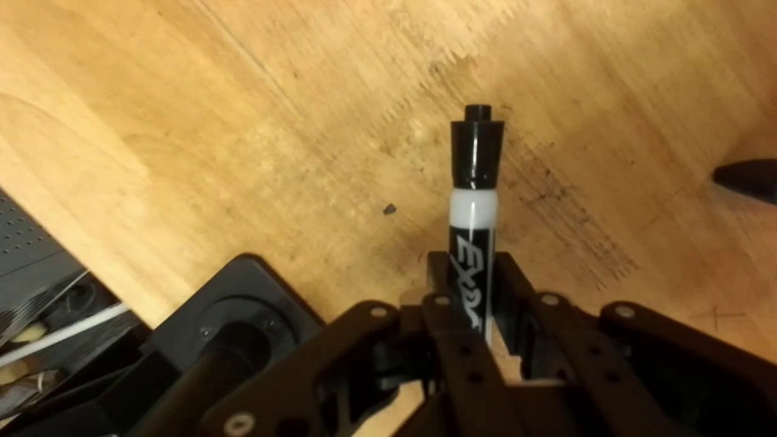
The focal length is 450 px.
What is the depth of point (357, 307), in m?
0.122
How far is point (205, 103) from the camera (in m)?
0.214
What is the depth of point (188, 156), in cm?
22.2
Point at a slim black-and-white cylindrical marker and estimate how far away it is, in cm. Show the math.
Location: (476, 132)
Edge pixels: (449, 223), (495, 224)
Size in the image = √((495 − 449)² + (224 − 223)²) = 46 px
Real size ≈ 1.6 cm
Distance = focal length × real size ÷ size in the image = 450 × 1.6 ÷ 46 = 15.7 cm
